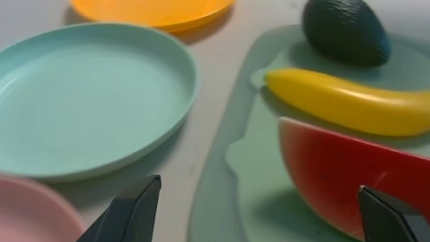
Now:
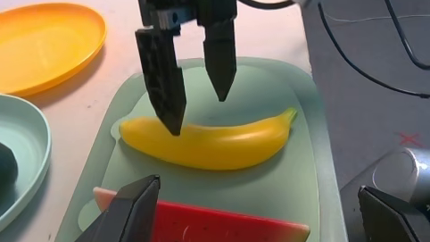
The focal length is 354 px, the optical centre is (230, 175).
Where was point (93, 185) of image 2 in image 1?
[235, 128]
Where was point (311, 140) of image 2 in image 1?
out of view
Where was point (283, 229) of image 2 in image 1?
out of view
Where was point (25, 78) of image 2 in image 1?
[157, 18]
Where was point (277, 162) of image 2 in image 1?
out of view
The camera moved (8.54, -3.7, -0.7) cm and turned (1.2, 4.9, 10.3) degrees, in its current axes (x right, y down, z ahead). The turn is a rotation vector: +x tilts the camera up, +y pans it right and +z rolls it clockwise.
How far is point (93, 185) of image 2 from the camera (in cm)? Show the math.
Same point in image 1: (235, 128)
Lens distortion: small
Without the rotation = (235, 128) rotated by (-1.2, -4.9, -10.3) degrees = (197, 138)
Shift in x = 197 - 93 = 104 px
Pixels from centre = 197 - 230 = -33 px
Depth = (focal length * move right - pixels from centre * move ahead) / shift = (354 * 8.54 - (-33) * (-0.7)) / 104 = (3023.16 - 23.1) / 104 = 3000.06 / 104 = 28.8 cm
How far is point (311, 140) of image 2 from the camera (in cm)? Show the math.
Same point in image 1: out of view, so can't triangulate
Depth by eye ~ 29.4 cm
